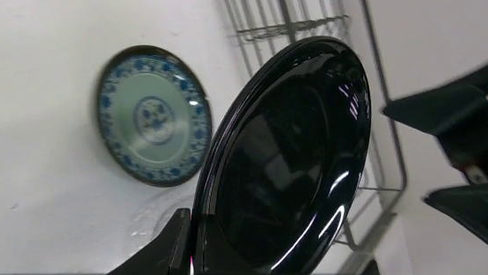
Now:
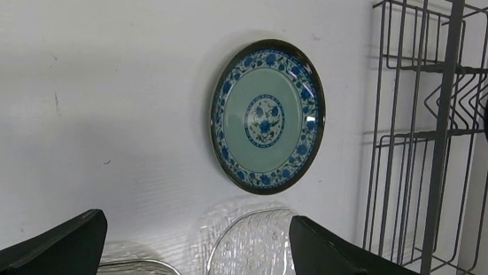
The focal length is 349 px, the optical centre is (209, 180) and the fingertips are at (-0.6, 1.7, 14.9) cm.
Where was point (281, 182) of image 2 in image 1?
[190, 169]
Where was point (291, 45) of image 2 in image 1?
[152, 47]
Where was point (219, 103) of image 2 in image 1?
[105, 117]
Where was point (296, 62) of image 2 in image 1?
[162, 60]
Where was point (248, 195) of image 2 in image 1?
[165, 190]
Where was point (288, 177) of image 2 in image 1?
[195, 163]
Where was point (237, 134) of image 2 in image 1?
[133, 140]
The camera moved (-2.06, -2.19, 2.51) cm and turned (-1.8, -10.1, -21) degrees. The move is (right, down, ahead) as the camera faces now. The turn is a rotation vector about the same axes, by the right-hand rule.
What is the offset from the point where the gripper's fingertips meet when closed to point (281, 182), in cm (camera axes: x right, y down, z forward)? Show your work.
Same point in image 1: (190, 169)
Lens distortion: small
With the camera's turn undone = (190, 169) rotated by (1.8, 10.1, 21) degrees = (258, 163)
Disparity in x = 258 - 281 = -23 px
Pixels from centre = 258 - 209 = 49 px
Depth = (focal length * move right - pixels from centre * move ahead) / disparity = (349 * (-2.06) - 49 * 2.51) / (-23) = (-718.94 - 122.99) / (-23) = -841.93 / (-23) = 36.6 cm
Right of the camera = (x - centre x) * depth / focal length = (281 - 209) * 36.6 / 349 = 7.6 cm
Down from the camera = (y - centre y) * depth / focal length = (182 - 180) * 36.6 / 349 = 0.2 cm
From the fingertips = (right, down, depth) - fingertips = (7.6, 0.2, 36.6) - (-0.6, 1.7, 14.9) = (8.2, -1.5, 21.7) cm
Would closing now pinch that exact spot? no
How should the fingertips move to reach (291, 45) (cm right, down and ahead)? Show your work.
Same point in image 1: (152, 47)
Lens distortion: small
With the camera's turn undone = (152, 47) rotated by (1.8, 10.1, 21) degrees = (266, 34)
Disparity in x = 266 - 291 = -25 px
Pixels from centre = 266 - 209 = 57 px
Depth = (focal length * move right - pixels from centre * move ahead) / disparity = (349 * (-2.06) - 57 * 2.51) / (-25) = (-718.94 - 143.07) / (-25) = -862.01 / (-25) = 34.5 cm
Right of the camera = (x - centre x) * depth / focal length = (291 - 209) * 34.5 / 349 = 8.1 cm
Down from the camera = (y - centre y) * depth / focal length = (45 - 180) * 34.5 / 349 = -13.3 cm
From the fingertips = (right, down, depth) - fingertips = (8.1, -13.3, 34.5) - (-0.6, 1.7, 14.9) = (8.7, -15.0, 19.6) cm
Would closing now pinch that exact spot? no
